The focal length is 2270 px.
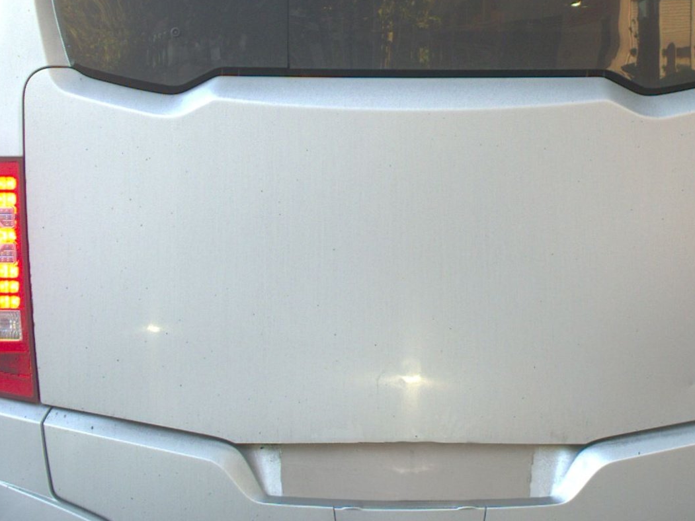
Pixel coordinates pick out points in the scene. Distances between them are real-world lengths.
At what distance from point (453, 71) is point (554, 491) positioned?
3.91ft

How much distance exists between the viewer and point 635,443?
6.31 m

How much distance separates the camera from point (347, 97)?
20.6 feet

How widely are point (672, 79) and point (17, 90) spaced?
181 cm

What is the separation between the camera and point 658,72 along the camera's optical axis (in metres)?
6.26

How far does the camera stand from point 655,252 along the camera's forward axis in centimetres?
633

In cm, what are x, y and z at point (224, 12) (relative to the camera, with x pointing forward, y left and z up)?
(624, 34, 68)

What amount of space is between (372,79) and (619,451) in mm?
1231

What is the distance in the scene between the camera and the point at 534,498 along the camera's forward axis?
6350 mm

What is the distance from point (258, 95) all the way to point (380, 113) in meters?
0.70

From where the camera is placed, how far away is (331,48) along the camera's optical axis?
6258 millimetres

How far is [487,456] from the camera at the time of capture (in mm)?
6299

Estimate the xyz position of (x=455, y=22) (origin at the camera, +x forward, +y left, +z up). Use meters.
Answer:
(6.28, -0.30, 0.66)

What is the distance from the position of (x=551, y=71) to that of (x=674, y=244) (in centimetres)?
59

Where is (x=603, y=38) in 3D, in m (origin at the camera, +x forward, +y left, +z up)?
(6.27, -0.71, 0.61)

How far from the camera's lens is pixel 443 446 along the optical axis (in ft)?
20.8

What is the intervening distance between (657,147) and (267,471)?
1.40 m

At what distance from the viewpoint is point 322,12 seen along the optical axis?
6.24m
